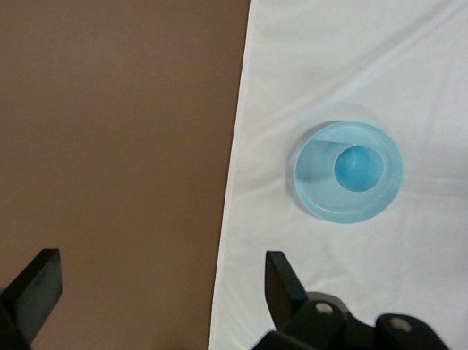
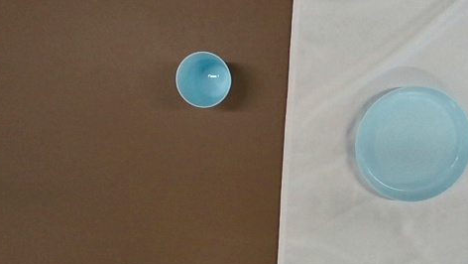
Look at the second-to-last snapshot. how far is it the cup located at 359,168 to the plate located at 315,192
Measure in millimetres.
Around 84 mm.
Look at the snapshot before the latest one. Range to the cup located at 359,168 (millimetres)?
Close to 597 mm.
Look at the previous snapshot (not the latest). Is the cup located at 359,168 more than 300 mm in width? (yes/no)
No.
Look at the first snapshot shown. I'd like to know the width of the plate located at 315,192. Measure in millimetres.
Just about 187 mm.
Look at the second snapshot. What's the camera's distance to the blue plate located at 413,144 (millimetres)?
I'd say 614 mm.
